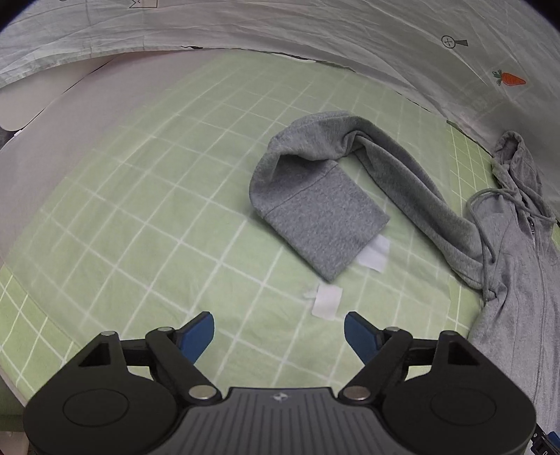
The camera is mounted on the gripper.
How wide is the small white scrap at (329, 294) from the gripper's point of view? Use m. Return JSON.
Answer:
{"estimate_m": 0.020}
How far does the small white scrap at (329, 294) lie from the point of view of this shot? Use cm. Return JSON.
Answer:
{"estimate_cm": 20.0}
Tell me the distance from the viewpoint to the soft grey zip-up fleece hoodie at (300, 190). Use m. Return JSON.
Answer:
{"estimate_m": 0.230}
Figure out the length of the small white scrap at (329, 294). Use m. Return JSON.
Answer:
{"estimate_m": 0.028}
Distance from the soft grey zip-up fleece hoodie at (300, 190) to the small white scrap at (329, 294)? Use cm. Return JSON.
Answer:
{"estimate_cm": 9.6}
